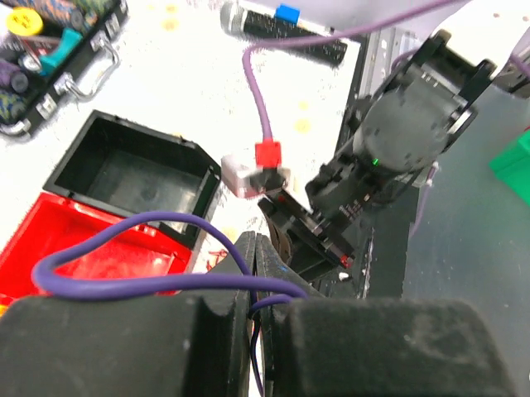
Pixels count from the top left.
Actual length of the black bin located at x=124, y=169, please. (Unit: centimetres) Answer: 18.4 centimetres.
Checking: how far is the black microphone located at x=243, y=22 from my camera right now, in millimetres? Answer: Around 561 millimetres.
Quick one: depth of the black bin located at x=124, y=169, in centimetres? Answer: About 46.7 centimetres.
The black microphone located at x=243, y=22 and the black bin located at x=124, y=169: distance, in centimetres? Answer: Looks like 32.7 centimetres.
